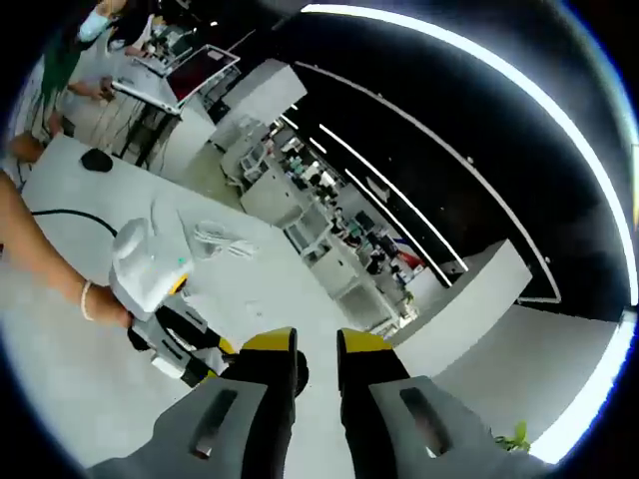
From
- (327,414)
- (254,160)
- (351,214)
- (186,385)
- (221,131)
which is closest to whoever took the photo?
(186,385)

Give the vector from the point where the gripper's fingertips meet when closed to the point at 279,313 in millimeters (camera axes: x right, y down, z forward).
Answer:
(-125, 163, 453)

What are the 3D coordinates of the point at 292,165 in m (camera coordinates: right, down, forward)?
(-0.611, -1.721, 4.695)

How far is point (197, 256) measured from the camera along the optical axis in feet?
1.507

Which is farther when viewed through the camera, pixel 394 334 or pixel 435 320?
pixel 394 334

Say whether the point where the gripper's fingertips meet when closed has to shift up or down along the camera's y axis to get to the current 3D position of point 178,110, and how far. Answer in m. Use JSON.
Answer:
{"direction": "up", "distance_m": 0.451}

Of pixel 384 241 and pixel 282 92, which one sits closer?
pixel 282 92

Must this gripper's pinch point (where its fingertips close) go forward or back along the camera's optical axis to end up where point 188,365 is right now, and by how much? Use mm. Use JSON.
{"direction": "forward", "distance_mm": 23}

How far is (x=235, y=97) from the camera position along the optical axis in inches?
148.37

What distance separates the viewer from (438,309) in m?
2.224

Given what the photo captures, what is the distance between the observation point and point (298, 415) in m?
0.319

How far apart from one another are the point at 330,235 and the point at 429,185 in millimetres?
2062

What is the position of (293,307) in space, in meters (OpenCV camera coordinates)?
(-0.084, 0.229, 0.670)

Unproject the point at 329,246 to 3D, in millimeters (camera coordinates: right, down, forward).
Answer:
(140, 97, 2537)

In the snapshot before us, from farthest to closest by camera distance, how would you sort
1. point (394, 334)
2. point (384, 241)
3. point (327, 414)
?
1. point (384, 241)
2. point (394, 334)
3. point (327, 414)

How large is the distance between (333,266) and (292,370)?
2.339 metres

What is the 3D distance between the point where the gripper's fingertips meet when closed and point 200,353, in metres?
0.172

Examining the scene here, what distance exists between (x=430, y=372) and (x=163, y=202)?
9.737 feet

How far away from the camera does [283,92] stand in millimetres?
3975

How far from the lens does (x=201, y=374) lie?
15.6 cm

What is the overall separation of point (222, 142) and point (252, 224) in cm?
414.3

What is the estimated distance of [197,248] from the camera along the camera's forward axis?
1.569 ft

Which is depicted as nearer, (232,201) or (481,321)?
(481,321)

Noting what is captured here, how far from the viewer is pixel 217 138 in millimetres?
3851

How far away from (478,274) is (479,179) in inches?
45.39

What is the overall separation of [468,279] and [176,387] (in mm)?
2915

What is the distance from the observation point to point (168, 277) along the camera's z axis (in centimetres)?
14.6
